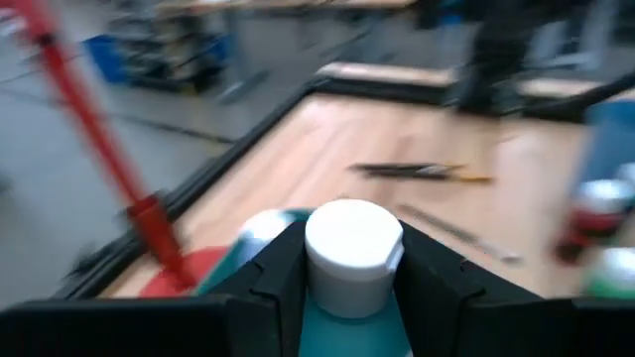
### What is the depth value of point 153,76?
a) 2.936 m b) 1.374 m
a

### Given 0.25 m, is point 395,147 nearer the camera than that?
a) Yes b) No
b

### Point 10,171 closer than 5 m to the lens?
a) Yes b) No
a

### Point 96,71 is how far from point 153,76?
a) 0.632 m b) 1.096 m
b

